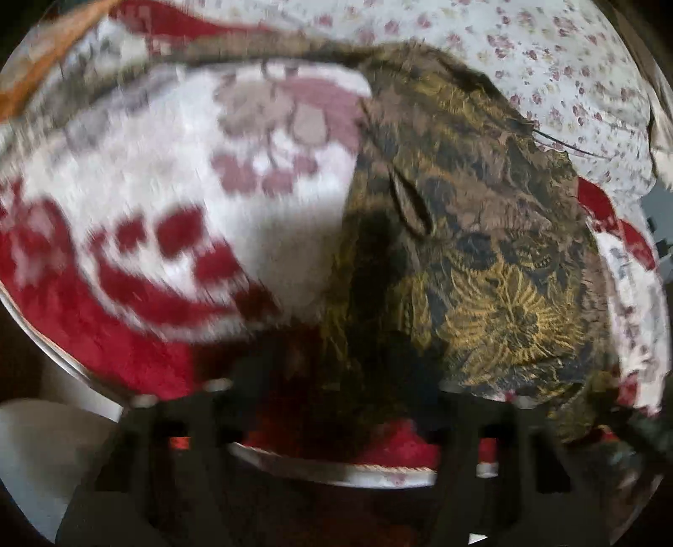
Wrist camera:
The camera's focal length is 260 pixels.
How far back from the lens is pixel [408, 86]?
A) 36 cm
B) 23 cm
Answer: B
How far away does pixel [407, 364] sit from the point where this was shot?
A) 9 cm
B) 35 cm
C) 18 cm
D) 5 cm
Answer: A
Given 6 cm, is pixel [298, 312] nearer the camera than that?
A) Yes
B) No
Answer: B
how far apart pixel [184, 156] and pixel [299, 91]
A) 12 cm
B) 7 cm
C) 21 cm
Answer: A
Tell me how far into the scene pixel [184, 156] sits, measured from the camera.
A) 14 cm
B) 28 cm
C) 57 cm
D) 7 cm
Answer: A
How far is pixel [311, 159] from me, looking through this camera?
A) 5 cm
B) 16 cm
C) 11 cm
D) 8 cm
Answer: B
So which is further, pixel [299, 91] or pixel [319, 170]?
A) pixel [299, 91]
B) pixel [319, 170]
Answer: A
